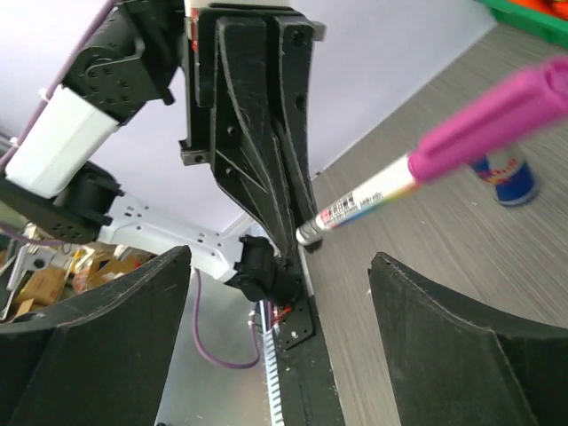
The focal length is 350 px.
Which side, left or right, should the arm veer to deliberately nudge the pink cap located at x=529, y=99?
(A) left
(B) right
(B)
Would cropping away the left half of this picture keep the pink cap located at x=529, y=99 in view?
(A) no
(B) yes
(B)
